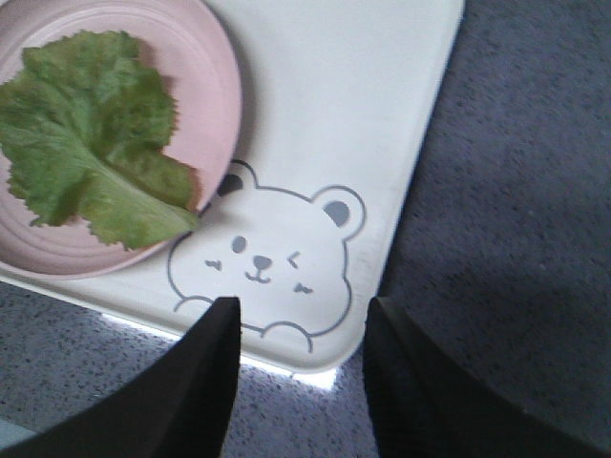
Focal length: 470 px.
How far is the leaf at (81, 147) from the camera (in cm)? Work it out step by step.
True span ~ 10.4 cm
Opposite edges: (11, 166), (174, 122)
Apparent span = sqrt((174 - 11)**2 + (166 - 122)**2) = 169 px
Depth = focal length * true span / apparent span = 470 * 10.4 / 169 = 28.9 cm
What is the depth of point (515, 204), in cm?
26.5
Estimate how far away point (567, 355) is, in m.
0.247
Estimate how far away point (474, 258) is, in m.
0.264
